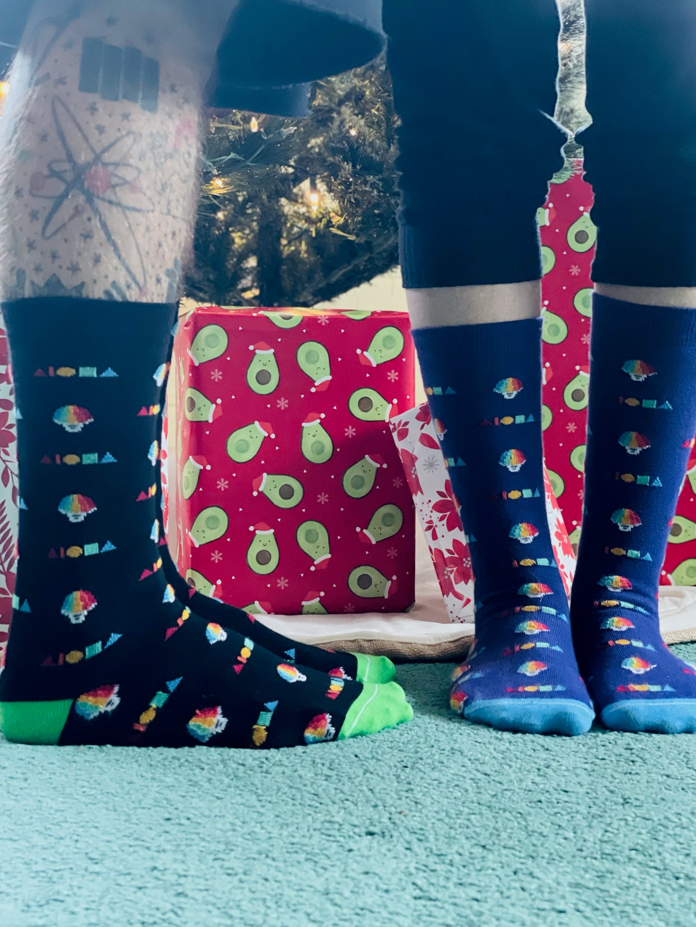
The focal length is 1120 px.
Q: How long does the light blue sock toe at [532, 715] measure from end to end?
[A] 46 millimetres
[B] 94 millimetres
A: B
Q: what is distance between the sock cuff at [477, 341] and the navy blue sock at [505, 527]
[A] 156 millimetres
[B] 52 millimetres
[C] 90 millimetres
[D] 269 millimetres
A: A
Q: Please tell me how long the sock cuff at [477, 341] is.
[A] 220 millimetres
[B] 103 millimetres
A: B
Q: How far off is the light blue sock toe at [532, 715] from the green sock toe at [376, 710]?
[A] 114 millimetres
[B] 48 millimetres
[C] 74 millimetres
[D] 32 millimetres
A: A
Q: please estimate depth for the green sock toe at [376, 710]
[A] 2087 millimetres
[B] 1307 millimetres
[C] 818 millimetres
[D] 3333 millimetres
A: C
